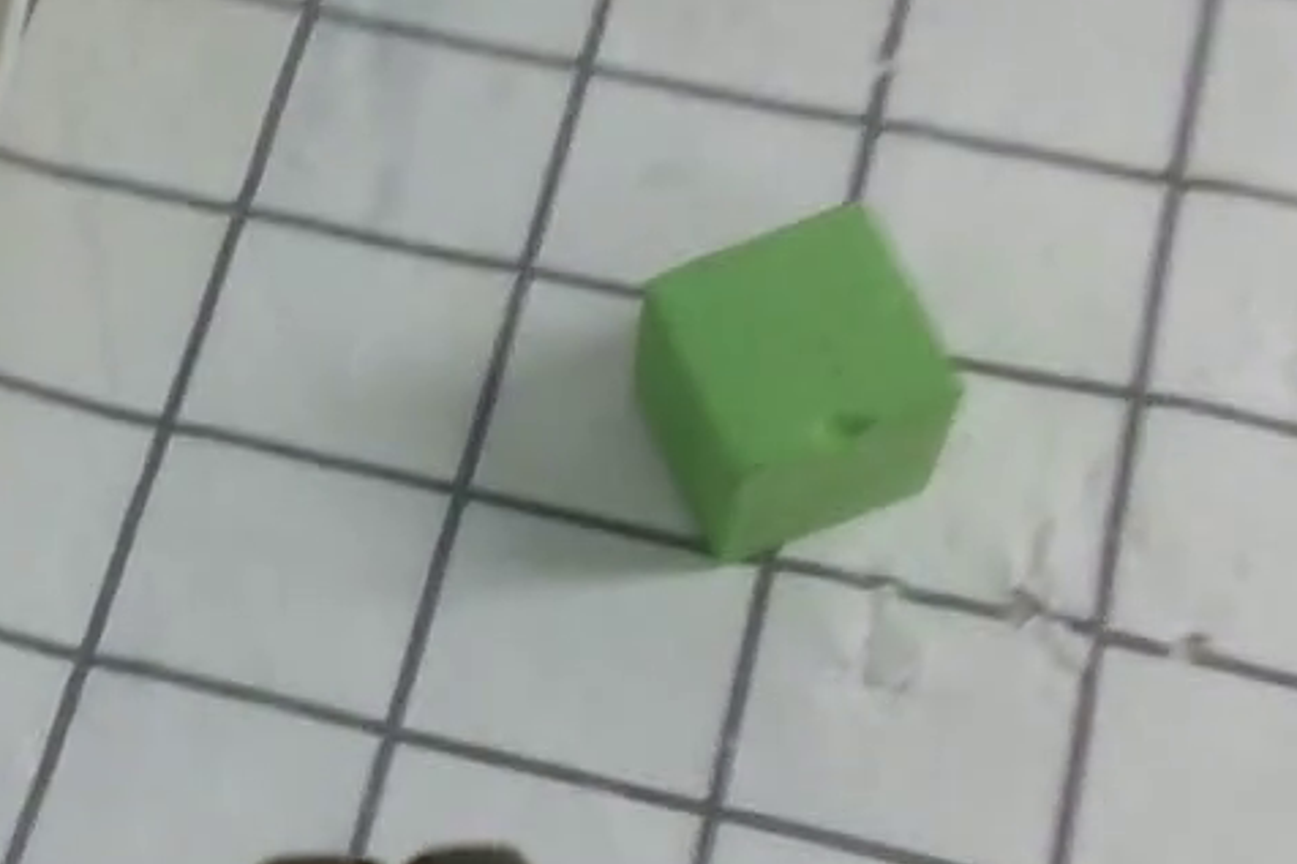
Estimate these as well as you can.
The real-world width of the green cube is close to 43 millimetres.
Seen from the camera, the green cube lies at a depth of 346 millimetres.
